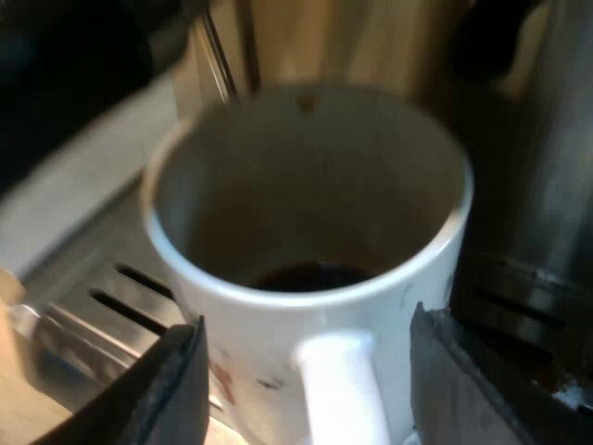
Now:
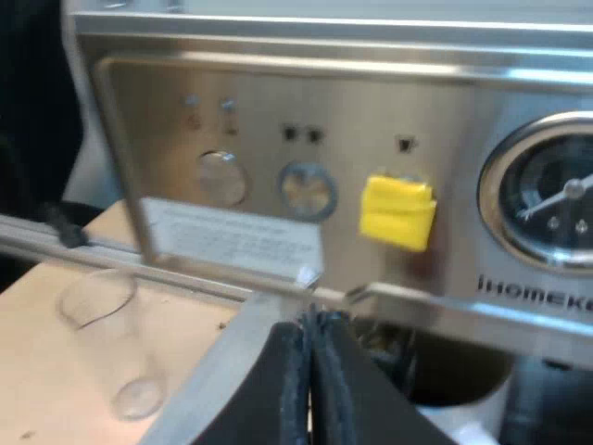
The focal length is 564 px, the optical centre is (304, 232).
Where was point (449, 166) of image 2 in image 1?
out of view
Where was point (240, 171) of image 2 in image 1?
out of view
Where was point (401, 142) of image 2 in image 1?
out of view
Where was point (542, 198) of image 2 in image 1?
out of view
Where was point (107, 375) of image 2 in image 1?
out of view
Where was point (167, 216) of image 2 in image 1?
out of view
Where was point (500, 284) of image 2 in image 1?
out of view
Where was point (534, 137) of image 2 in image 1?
out of view
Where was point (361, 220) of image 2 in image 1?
out of view
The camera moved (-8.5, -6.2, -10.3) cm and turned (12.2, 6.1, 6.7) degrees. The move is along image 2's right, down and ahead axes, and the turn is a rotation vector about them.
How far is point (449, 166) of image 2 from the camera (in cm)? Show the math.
Match in image 1: out of view, so can't triangulate
Depth by eye: about 15.7 cm
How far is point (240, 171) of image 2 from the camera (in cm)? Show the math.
Match in image 1: out of view, so can't triangulate
Depth by eye: about 18.7 cm
